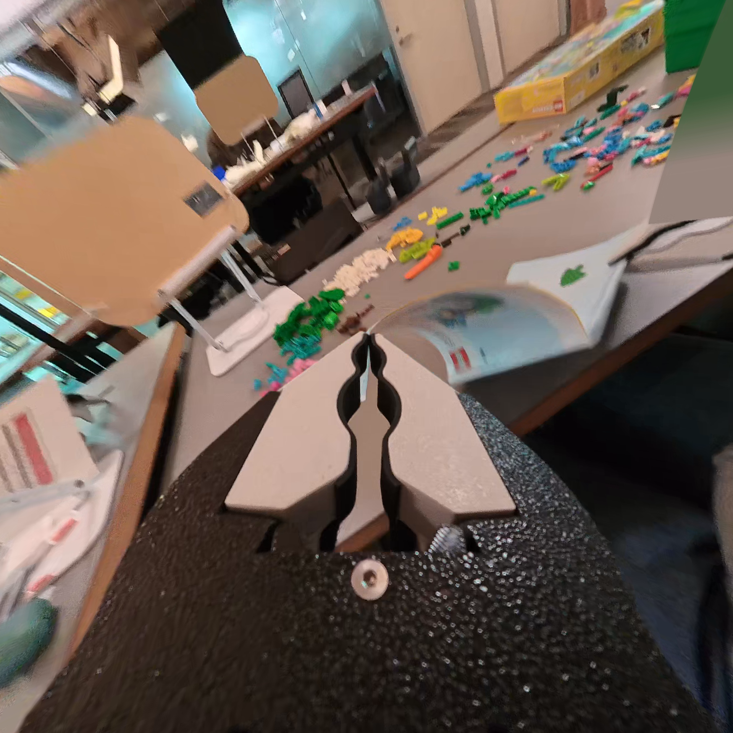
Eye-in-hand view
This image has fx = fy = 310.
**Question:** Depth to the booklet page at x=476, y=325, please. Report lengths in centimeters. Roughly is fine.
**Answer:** about 23 centimeters

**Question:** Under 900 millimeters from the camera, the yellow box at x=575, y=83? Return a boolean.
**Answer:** true

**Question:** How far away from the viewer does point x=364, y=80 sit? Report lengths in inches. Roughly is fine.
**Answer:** about 135 inches

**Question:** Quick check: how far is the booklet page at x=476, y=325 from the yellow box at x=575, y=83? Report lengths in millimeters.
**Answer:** about 683 millimeters

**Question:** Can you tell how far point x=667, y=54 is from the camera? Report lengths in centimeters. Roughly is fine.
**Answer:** about 50 centimeters

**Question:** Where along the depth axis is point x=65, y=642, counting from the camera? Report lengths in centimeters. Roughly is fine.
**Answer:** about 26 centimeters

